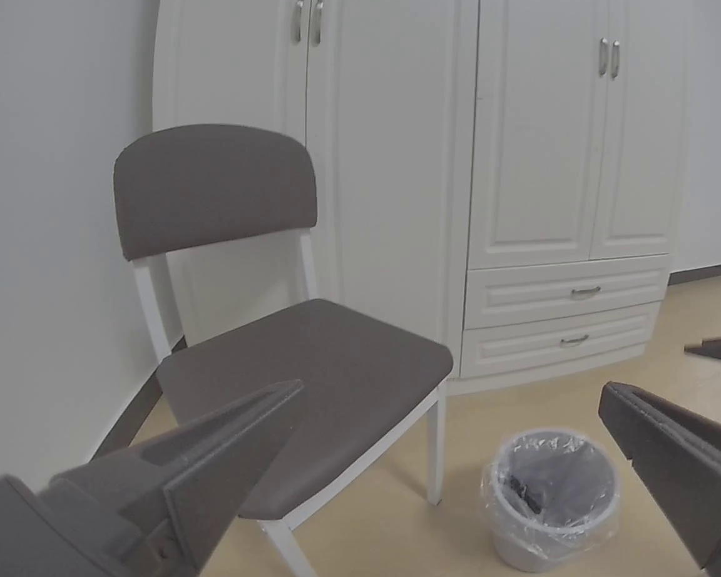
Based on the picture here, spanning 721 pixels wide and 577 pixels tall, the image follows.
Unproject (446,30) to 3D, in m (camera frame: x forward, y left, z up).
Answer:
(0.584, -0.169, 0.594)

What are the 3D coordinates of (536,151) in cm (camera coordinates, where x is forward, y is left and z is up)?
(69.3, -43.9, 34.6)

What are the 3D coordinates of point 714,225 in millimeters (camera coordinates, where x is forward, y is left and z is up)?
(1277, -2277, 312)

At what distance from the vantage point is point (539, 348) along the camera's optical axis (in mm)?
943

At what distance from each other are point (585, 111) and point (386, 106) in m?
0.54

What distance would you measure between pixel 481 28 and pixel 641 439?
0.85m

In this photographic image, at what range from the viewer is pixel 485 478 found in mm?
501

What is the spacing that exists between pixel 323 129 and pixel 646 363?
1.39 metres

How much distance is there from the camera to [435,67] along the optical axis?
0.62m

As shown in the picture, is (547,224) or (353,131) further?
(547,224)

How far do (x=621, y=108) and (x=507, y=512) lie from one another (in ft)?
3.33

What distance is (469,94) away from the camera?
64.5cm

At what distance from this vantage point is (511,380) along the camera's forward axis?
1003 mm

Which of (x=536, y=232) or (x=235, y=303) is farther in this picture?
(x=235, y=303)

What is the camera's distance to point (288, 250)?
2.677ft

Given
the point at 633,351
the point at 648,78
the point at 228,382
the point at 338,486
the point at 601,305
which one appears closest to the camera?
the point at 338,486

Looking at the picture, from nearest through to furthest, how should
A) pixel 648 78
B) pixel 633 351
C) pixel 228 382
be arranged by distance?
pixel 228 382 < pixel 648 78 < pixel 633 351

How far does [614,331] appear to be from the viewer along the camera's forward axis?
0.92 m

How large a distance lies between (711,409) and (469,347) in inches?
34.50

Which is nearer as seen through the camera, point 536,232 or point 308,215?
point 308,215

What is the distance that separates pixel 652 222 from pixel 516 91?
25.61 inches

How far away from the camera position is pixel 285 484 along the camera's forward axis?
0.33 metres

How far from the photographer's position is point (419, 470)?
79.1 centimetres
